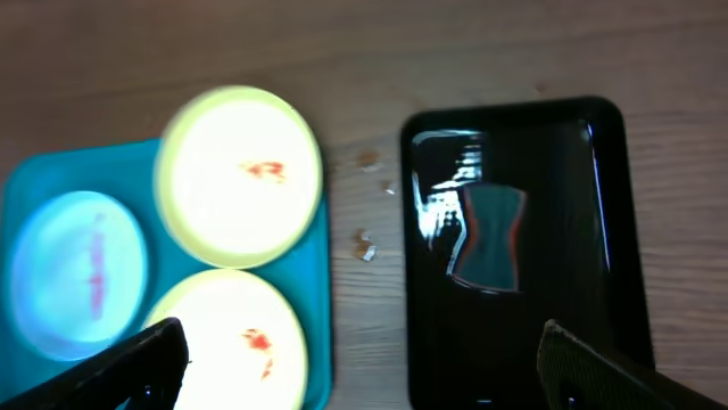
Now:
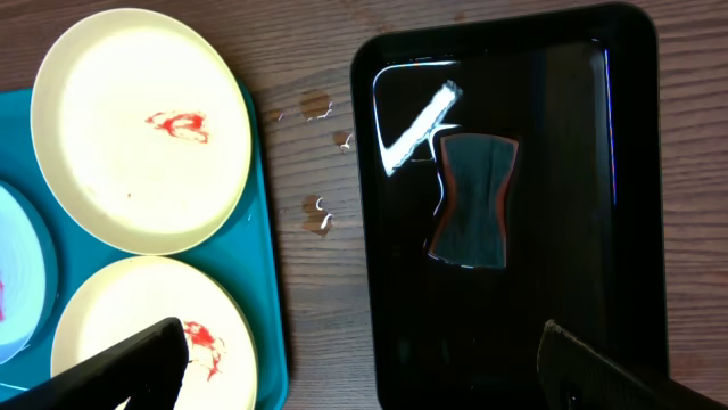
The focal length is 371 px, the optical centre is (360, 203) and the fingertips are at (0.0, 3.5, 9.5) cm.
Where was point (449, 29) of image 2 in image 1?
[472, 109]
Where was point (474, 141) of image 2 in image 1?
[490, 190]
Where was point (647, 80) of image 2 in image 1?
[619, 151]
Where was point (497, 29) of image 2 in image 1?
[508, 110]
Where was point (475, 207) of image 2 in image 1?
[491, 241]
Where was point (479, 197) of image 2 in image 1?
[494, 233]
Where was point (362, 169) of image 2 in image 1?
[404, 208]
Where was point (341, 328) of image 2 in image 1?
[378, 343]
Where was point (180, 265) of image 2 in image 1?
[250, 278]
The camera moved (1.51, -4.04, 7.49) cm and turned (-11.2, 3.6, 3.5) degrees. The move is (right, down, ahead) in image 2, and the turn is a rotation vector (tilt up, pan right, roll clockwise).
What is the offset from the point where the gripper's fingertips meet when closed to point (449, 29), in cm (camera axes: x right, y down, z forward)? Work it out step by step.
Same point in image 1: (472, 109)
Lens distortion: small
Corrected for the turn = (472, 109) rotated by (11.2, -3.6, -3.5) degrees = (446, 23)
Shift in y = 23 - 29 = -6 px, too small to triangulate
Depth ≈ 24.2 cm
Right of the camera ≈ 5.9 cm
Down from the camera ≈ -11.5 cm
From the fingertips = (right, down, depth) - fingertips = (5.9, -11.5, 24.2) - (0.0, 3.5, 9.5) = (5.9, -15.0, 14.7) cm
Between the fingers? no
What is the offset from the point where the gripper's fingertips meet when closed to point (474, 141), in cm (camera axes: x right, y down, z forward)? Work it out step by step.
Same point in image 1: (490, 190)
Lens distortion: small
Corrected for the turn = (490, 190) rotated by (11.2, -3.6, -3.5) degrees = (464, 110)
Shift in y = 110 - 141 = -31 px
Pixels from centre = 110 - 203 = -93 px
Depth = (focal length × move down - pixels from centre × move ahead) / shift = (371 × (-4.04) - (-93) × 7.49) / (-31) = (-1498.84 - (-696.57)) / (-31) = -802.27 / (-31) = 25.9 cm
Right of the camera = (x - centre x) × depth / focal length = (474 - 360) × 25.9 / 371 = 8.0 cm
Down from the camera = (y - centre y) × depth / focal length = (141 - 203) × 25.9 / 371 = -4.3 cm
From the fingertips = (right, down, depth) - fingertips = (8.0, -4.3, 25.9) - (0.0, 3.5, 9.5) = (8.0, -7.8, 16.4) cm
Between the fingers? no
